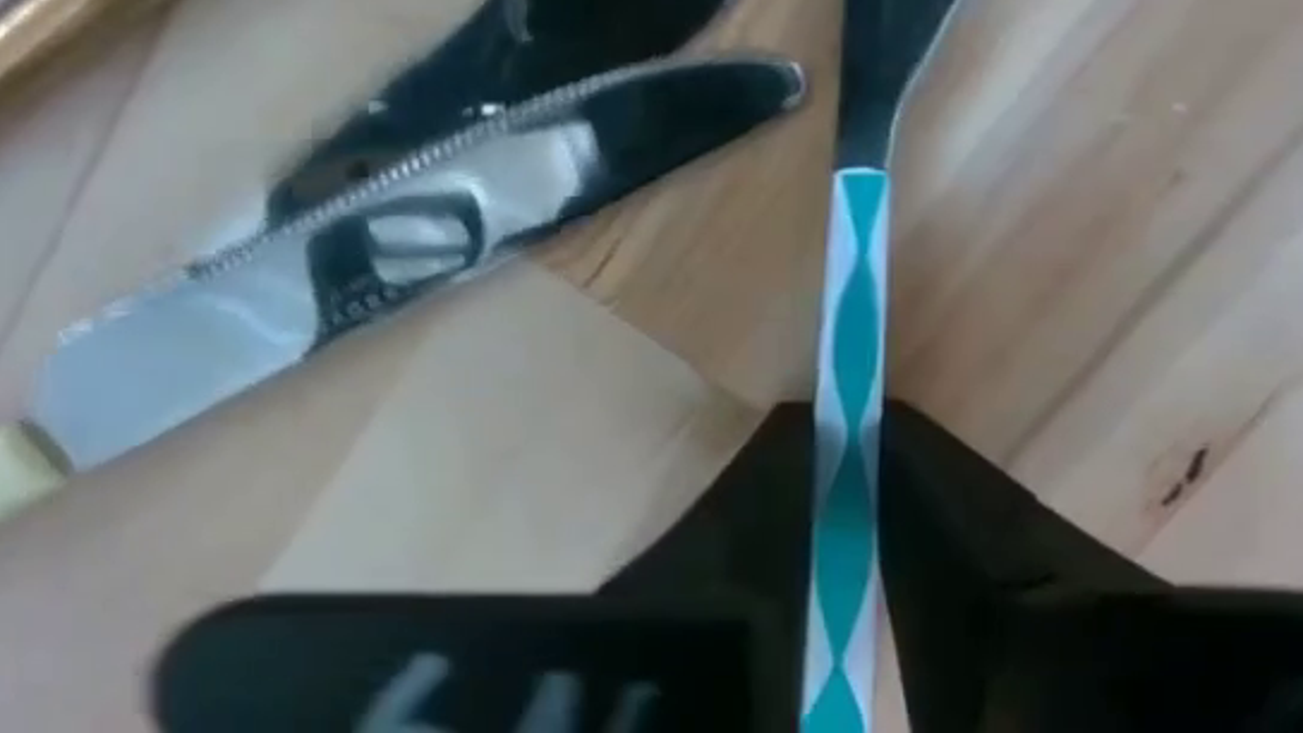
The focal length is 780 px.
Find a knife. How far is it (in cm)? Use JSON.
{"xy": [530, 168], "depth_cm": 9.4}
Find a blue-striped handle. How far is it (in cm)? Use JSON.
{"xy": [851, 365], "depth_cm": 10.2}
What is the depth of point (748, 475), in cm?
8.1
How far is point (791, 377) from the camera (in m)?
0.107
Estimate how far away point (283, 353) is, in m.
0.099
